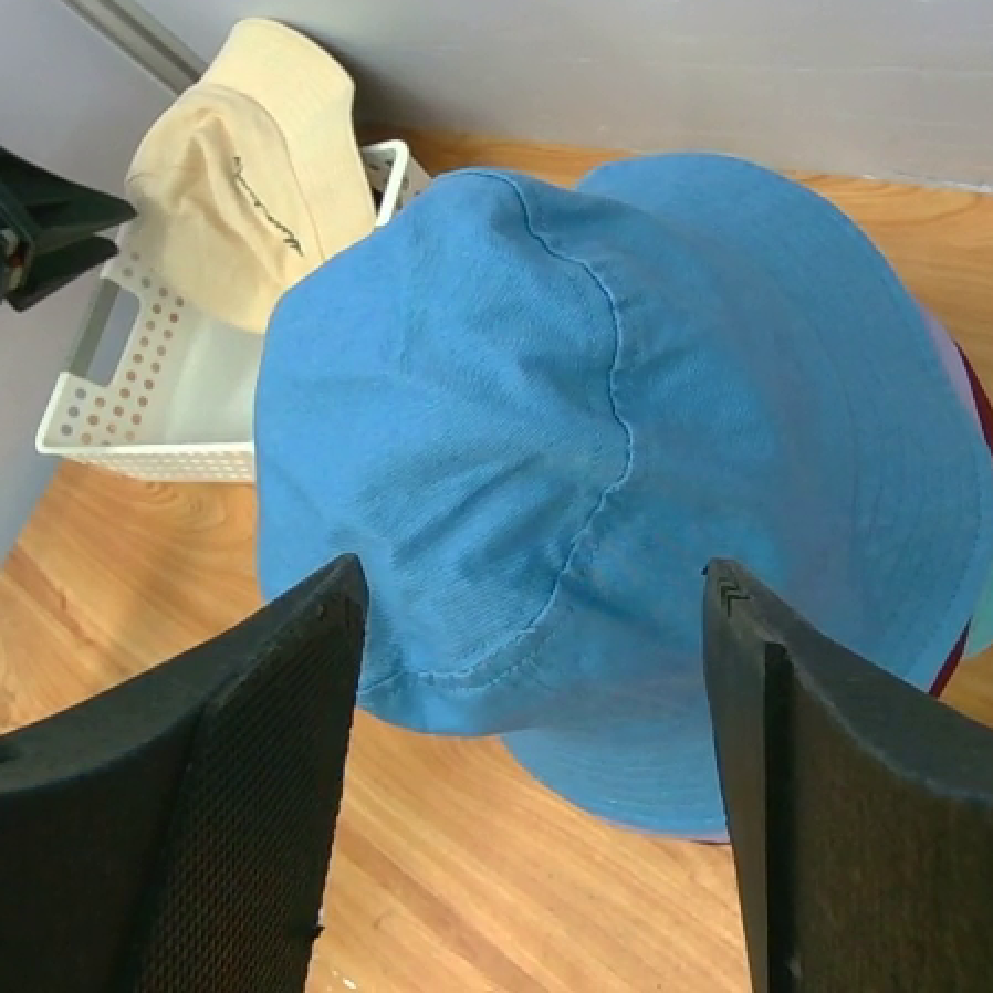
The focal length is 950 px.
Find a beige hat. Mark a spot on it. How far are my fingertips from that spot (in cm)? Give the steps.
Where the fingertips would meet: pixel (536, 581), depth ≈ 14.9 cm
Beige hat: pixel (248, 180), depth ≈ 65.1 cm
Ahead = object depth - fingertip depth = 65.1 - 14.9 = 50.2 cm
Right of the fingertips ≈ -21.7 cm
Down from the fingertips ≈ -20.9 cm
Total distance = √(ahead² + right² + down²) = √(50.2² + (-21.7)² + (-20.9)²) = 58.5 cm
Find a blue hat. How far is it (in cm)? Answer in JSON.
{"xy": [607, 385], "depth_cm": 22.2}
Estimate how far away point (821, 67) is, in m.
0.44
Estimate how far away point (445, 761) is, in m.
0.50
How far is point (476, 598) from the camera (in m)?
0.23
